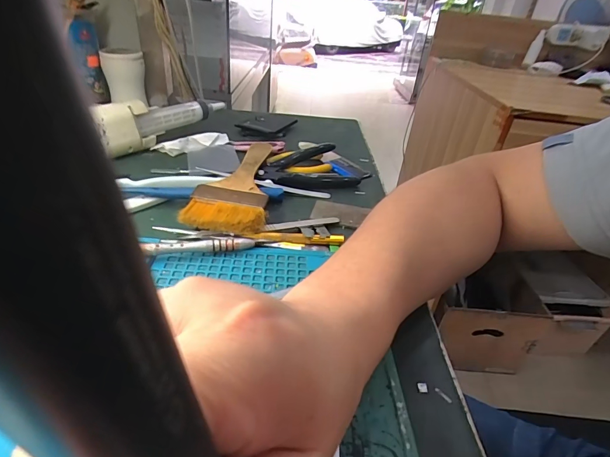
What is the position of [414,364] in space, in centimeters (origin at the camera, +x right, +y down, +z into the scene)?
(6.2, 7.8, 20.8)

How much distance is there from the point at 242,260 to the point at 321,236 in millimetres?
67

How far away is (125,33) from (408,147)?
0.911 m

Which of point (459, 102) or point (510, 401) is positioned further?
point (510, 401)

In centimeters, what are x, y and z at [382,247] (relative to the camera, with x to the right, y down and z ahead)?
(4.2, 1.0, 19.8)

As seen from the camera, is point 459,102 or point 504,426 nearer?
point 504,426

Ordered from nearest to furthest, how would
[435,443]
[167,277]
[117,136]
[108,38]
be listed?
[435,443], [167,277], [117,136], [108,38]

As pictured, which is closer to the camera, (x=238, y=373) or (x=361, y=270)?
(x=238, y=373)

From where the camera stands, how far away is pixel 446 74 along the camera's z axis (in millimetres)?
942

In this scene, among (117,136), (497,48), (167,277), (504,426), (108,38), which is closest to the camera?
(167,277)

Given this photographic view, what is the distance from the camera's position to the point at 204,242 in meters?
0.263

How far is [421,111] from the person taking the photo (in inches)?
40.28

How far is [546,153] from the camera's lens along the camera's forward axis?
0.268 metres

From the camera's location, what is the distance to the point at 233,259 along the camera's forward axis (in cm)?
26.9

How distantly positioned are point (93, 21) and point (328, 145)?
1.150 ft

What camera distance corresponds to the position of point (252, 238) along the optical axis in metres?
0.285

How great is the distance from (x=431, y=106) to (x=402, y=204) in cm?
86.9

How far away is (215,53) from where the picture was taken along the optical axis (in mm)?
1170

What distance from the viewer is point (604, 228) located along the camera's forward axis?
0.244 meters

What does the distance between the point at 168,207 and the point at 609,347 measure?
4.955 ft

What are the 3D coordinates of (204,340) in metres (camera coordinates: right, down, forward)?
(-0.023, 0.025, 0.080)

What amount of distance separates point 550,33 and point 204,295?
4.135 ft

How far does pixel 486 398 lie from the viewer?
1.046 m
